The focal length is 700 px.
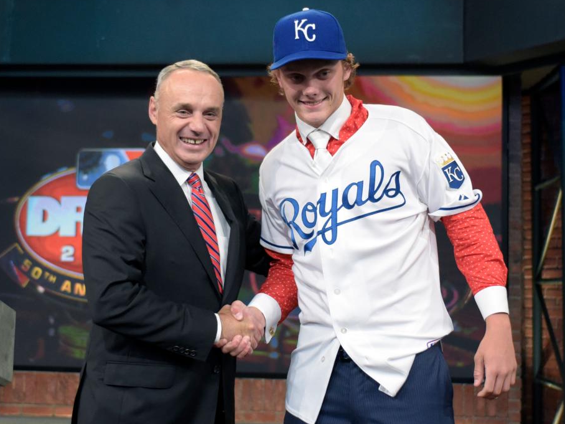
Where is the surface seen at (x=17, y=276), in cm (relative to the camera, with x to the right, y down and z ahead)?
(-195, 47, 516)

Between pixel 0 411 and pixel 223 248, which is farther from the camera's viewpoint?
pixel 0 411

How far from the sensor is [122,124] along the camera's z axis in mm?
5157

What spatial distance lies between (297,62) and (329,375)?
91 centimetres

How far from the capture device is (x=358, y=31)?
4.80 m

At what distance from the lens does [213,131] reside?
230 centimetres

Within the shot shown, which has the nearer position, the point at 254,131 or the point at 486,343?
the point at 486,343

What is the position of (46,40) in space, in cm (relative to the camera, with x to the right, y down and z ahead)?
(-167, -121, 498)

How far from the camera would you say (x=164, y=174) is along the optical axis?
2181mm

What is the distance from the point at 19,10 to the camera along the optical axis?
16.4ft

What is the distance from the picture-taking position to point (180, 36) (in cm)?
489

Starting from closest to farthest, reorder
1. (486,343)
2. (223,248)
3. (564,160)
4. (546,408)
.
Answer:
(486,343)
(223,248)
(564,160)
(546,408)

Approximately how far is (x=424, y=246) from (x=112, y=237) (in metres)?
0.89

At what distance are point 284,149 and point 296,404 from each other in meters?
0.78

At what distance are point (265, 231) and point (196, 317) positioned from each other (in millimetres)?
482

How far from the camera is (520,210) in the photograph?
507cm

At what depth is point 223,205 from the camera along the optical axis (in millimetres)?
2325

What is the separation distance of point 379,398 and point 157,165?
971 mm

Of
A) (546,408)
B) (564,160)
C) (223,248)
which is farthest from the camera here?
(546,408)

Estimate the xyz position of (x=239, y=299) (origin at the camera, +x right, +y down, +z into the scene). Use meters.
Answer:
(-0.31, 0.62, 5.03)

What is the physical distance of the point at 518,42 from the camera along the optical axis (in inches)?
178

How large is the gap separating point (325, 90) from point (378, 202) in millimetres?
372

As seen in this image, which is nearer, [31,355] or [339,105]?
[339,105]
